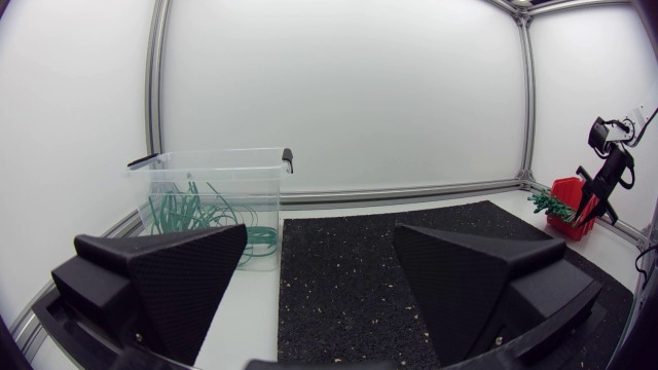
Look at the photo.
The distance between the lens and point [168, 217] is 0.300 meters.
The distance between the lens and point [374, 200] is 0.629 meters.
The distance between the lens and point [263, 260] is 0.342 meters.
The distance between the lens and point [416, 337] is 0.192 meters.
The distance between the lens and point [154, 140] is 0.512 meters.
